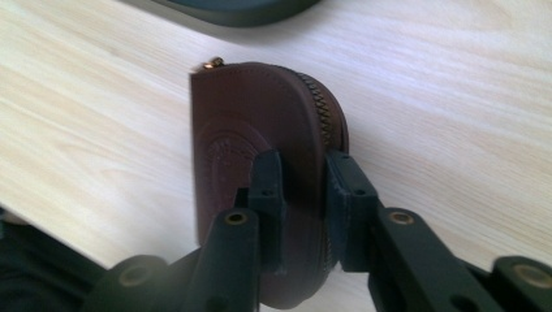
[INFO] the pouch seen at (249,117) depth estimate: 12.4 centimetres
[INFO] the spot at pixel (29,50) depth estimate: 19.8 centimetres
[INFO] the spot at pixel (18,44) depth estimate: 19.9 centimetres
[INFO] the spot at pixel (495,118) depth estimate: 13.9 centimetres
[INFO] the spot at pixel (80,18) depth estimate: 18.4 centimetres
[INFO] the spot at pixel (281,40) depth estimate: 15.7 centimetres
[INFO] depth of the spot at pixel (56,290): 26.6 centimetres
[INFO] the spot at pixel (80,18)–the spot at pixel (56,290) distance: 24.5 centimetres
